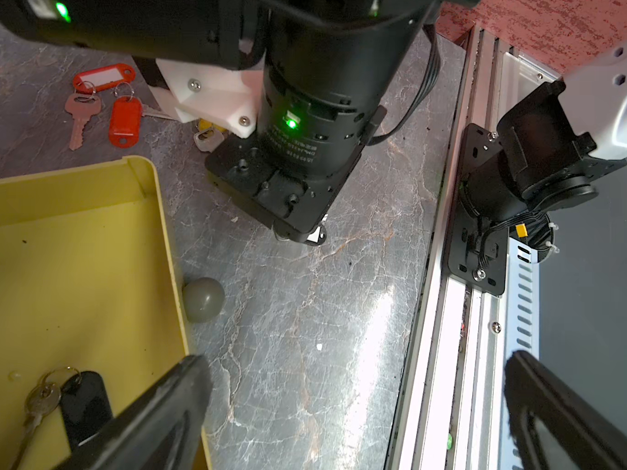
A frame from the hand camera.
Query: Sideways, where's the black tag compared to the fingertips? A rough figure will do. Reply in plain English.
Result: To be in line with the black tag, the fingertips should slide 171 mm to the left.
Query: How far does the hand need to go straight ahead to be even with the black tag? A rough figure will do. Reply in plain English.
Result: Ignoring sideways offset, the black tag is ahead of the fingertips along the approach axis by 56 mm.
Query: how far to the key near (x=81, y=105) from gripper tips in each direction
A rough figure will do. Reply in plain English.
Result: Using the gripper's own axes, the move from the fingertips to the key near (x=81, y=105) is 240 mm to the left, 29 mm up and 212 mm forward.
